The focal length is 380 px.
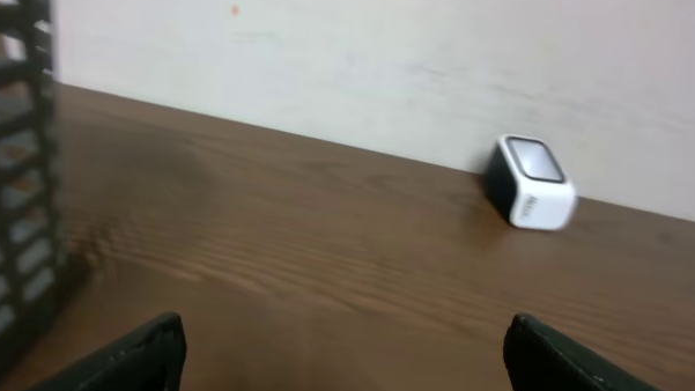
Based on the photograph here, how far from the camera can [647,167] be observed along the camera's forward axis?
612 millimetres

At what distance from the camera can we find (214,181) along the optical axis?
17.70 inches

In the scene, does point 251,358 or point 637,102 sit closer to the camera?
point 251,358

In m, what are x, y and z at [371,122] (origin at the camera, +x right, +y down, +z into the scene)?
(0.039, -0.118, 0.609)

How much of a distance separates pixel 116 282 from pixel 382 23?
1.512ft

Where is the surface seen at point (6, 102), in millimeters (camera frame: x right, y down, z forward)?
(-147, -40, 159)

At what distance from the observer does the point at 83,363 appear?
66 mm

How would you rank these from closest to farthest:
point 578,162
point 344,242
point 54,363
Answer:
point 54,363 < point 344,242 < point 578,162

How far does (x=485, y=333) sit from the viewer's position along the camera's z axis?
0.333m

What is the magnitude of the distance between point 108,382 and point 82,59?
0.695 metres

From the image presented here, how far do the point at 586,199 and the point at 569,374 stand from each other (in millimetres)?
678

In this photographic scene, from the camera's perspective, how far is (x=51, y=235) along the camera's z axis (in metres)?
0.220

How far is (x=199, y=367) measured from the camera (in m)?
0.251

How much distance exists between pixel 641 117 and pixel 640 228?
17.2 centimetres

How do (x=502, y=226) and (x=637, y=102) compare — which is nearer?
(x=502, y=226)

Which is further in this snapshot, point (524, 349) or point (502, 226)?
point (502, 226)

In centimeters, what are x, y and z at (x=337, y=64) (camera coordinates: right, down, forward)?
(-1.6, -19.8, 56.9)

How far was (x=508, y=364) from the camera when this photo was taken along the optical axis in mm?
95

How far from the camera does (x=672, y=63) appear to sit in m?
0.535

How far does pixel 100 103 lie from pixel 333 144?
0.364m

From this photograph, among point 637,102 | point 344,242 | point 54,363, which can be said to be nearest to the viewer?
point 54,363

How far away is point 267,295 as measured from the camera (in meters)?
0.318

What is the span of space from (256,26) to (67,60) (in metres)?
0.320
